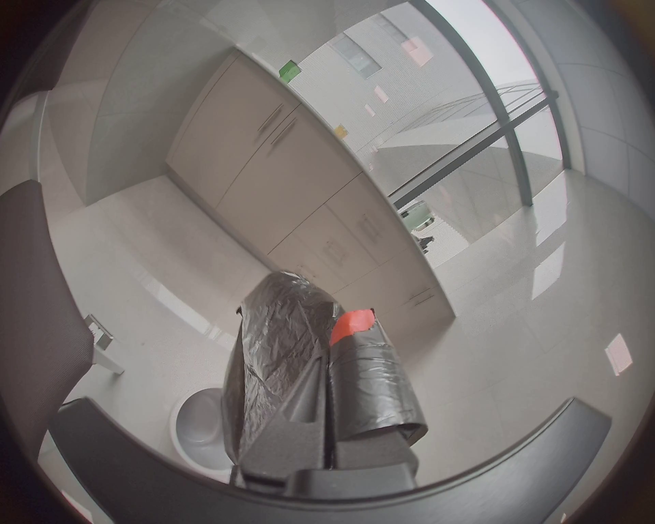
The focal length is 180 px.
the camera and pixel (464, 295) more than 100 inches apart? nope
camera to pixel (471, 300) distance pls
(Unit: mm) 1101 millimeters
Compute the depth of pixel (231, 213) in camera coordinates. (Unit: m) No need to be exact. 0.83 meters
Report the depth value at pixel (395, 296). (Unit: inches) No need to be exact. 42 inches
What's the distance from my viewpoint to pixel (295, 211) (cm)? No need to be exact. 80 centimeters
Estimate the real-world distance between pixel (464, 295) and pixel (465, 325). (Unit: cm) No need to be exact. 27 centimeters
